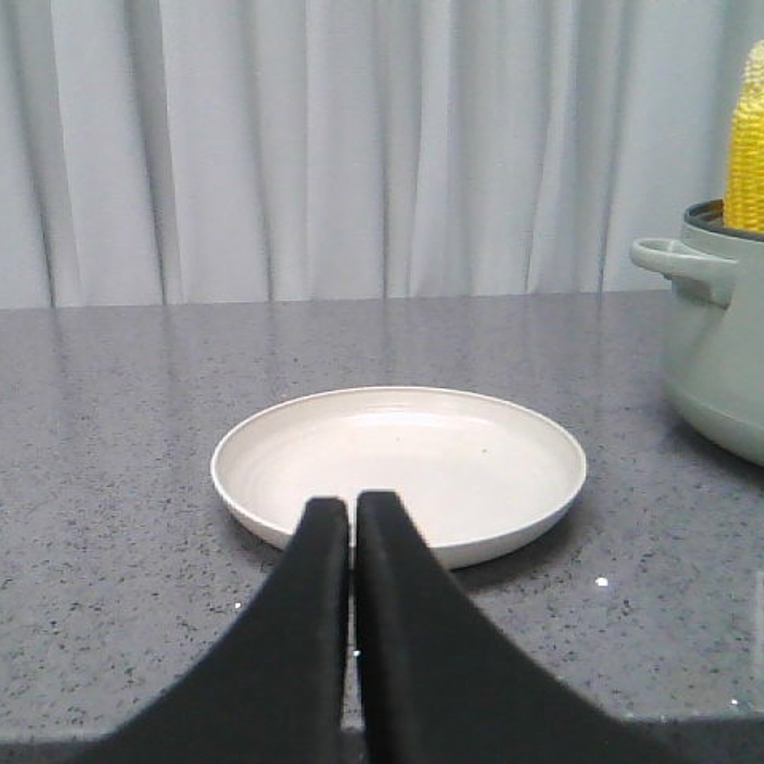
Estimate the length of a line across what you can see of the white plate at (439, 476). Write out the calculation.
Physical size ~ 18.9 cm
Edge pixels: (215, 450), (574, 493)
Apparent size = sqrt((574 - 215)**2 + (493 - 450)**2) = 362 px
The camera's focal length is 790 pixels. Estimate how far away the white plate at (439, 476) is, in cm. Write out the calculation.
Depth = focal length * physical size / apparent size = 790 * 18.9 / 362 = 41.2 cm
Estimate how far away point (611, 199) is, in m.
0.861
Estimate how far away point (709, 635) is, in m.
0.315
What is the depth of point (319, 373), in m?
0.641
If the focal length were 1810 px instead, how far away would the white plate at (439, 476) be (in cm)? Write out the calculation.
Depth = focal length * physical size / apparent size = 1810 * 18.9 / 362 = 94.5 cm
